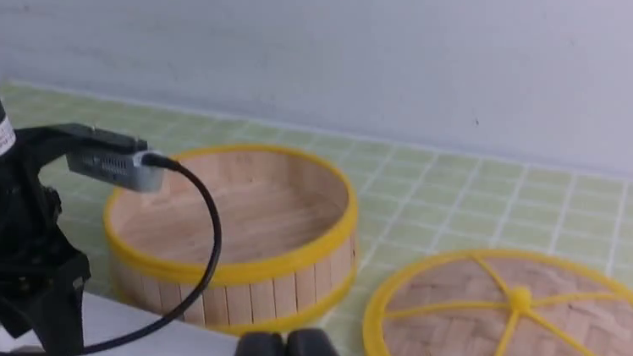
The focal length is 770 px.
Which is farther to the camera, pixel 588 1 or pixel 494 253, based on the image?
pixel 588 1

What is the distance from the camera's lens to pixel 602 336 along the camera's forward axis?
0.563m

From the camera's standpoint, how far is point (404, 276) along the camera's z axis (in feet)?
2.141

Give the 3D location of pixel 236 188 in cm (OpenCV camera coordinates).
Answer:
(-7.8, 1.0, 74.2)

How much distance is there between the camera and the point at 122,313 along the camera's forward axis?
60.3cm

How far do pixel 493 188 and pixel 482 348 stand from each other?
307mm

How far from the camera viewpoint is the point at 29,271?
437 mm

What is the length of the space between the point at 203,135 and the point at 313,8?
0.210 m

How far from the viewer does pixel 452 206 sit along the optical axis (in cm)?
79.2

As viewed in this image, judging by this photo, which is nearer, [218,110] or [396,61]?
[396,61]

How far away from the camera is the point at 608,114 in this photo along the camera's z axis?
2.705 feet

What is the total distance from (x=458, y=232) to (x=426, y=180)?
0.112m

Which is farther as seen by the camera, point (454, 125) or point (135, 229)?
point (454, 125)

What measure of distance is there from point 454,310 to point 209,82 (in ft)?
1.789

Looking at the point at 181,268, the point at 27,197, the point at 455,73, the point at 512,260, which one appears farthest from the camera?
the point at 455,73

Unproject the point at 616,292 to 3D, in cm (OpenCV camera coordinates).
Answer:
(23.0, 8.8, 61.5)

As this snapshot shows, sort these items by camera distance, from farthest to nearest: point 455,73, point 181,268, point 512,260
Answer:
point 455,73
point 512,260
point 181,268

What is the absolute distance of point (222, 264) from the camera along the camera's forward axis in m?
0.630

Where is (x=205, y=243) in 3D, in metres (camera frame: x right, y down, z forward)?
(-0.096, 0.057, 0.659)

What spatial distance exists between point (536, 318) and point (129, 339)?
11.60 inches

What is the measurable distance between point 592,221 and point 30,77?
0.816 m

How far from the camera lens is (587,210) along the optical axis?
0.781 metres

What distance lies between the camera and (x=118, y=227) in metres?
0.643
